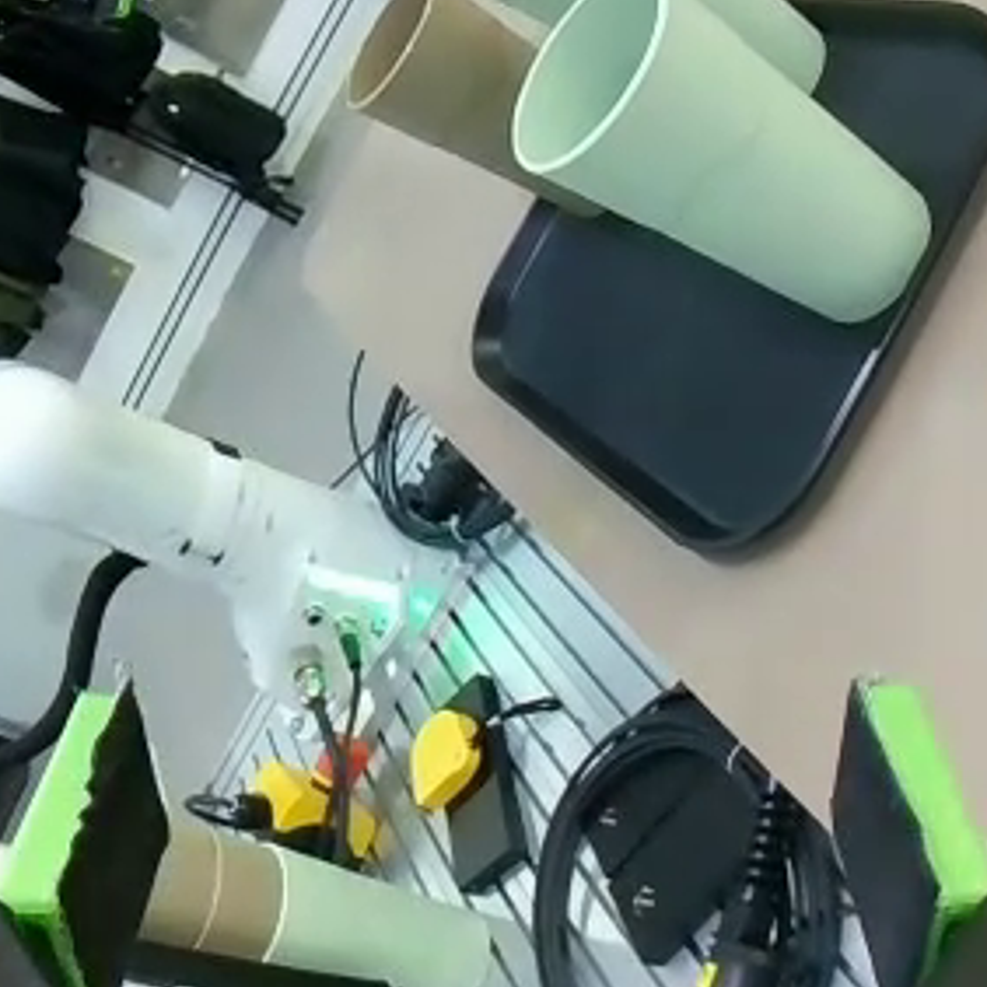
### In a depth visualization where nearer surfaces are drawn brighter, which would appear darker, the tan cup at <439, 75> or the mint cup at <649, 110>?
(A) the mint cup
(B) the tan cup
(B) the tan cup

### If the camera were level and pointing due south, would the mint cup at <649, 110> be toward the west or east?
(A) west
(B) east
(A) west

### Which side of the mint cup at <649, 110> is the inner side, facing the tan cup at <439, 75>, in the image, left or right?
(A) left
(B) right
(A) left

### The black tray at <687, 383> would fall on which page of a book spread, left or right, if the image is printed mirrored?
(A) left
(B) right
(A) left

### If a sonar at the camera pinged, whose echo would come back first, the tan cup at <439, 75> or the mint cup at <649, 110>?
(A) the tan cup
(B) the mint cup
(B) the mint cup

